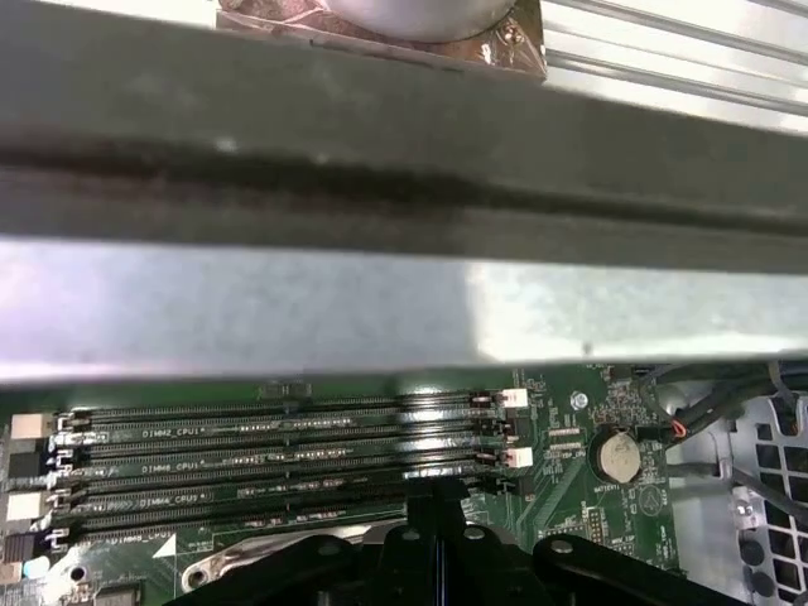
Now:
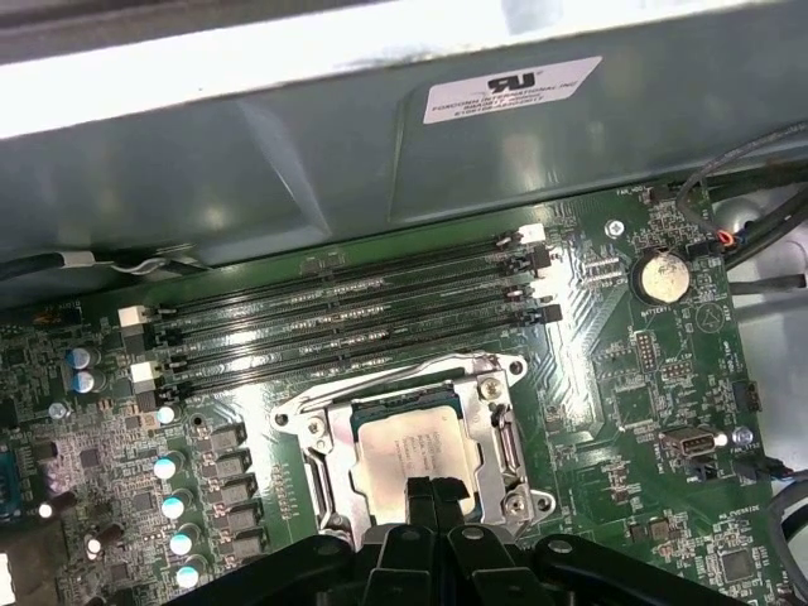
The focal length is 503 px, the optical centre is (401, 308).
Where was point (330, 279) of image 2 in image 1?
[291, 410]
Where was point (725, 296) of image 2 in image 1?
[663, 480]
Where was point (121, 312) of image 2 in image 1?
[17, 419]
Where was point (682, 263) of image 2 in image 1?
[634, 444]
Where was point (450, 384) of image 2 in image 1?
hidden
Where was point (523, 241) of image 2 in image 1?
[507, 404]
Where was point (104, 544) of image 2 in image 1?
out of view
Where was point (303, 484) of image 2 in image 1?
out of view
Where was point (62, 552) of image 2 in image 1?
out of view
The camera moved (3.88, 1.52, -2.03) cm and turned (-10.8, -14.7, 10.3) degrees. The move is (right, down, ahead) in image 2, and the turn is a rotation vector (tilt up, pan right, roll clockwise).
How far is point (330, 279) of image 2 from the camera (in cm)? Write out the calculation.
In image 1: (291, 410)
Lens distortion: small
With the camera's turn undone = (291, 410) rotated by (10.8, 14.7, -10.3) degrees = (433, 319)
Disparity in x = 433 − 330 = 103 px
Pixels from centre = 433 − 401 = 32 px
Depth = (focal length × move right − pixels from centre × move ahead) ÷ disparity = (503 × 3.88 − 32 × (-2.03)) ÷ 103 = (1951.64 − (-64.96)) ÷ 103 = 2016.6 ÷ 103 = 19.6 cm
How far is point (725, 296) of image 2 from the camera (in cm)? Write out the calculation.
In image 1: (663, 480)
Lens distortion: small
With the camera's turn undone = (663, 480) rotated by (10.8, 14.7, -10.3) degrees = (865, 334)
Disparity in x = 865 − 725 = 140 px
Pixels from centre = 865 − 401 = 464 px
Depth = (focal length × move right − pixels from centre × move ahead) ÷ disparity = (503 × 3.88 − 464 × (-2.03)) ÷ 140 = (1951.64 − (-941.92)) ÷ 140 = 2893.56 ÷ 140 = 20.7 cm
